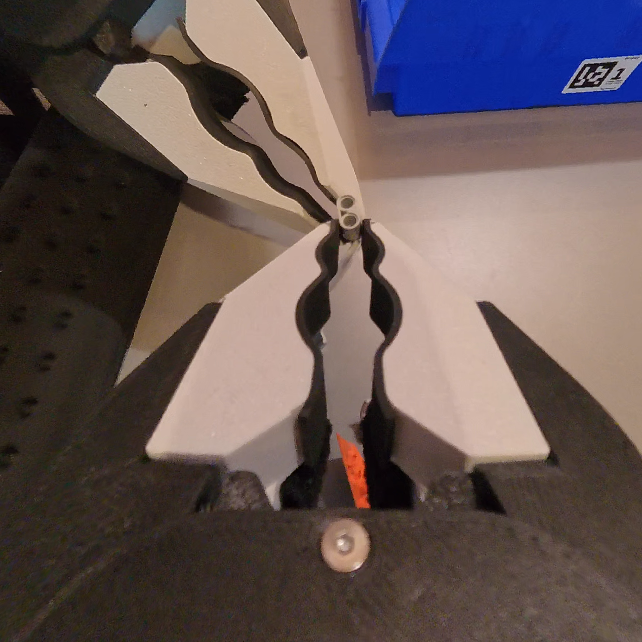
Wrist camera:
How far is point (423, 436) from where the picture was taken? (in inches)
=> I'd estimate 2.7 in.
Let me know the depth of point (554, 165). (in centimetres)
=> Point (554, 165) sits about 25.5 cm away.
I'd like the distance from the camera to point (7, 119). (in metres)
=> Approximately 0.306 m.
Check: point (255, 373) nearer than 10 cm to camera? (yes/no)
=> yes
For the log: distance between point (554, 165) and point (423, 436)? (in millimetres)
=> About 266 mm apart.
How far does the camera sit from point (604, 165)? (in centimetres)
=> Point (604, 165) sits about 25.3 cm away.
